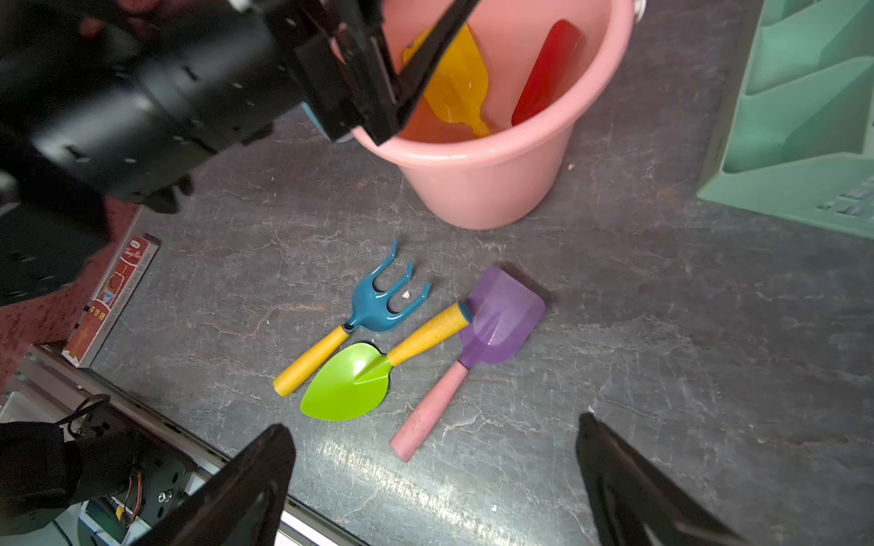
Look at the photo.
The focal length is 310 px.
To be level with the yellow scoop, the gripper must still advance 31.1 centimeters.
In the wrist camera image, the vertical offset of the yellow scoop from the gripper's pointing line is 10.0 centimeters up.
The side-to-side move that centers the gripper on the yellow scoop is 2.4 centimeters right.
